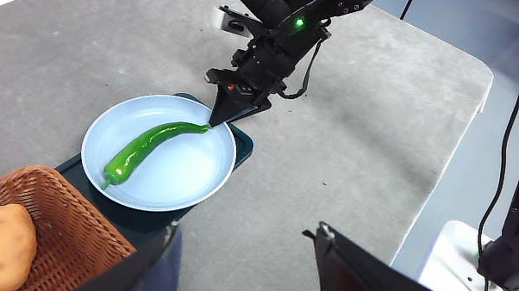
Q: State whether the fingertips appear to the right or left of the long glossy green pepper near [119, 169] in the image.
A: right
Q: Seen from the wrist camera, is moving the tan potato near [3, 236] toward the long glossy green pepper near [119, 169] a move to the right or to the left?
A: right
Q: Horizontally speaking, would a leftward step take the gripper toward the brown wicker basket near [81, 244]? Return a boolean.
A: True
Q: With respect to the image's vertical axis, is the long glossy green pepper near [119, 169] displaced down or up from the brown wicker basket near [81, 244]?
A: up
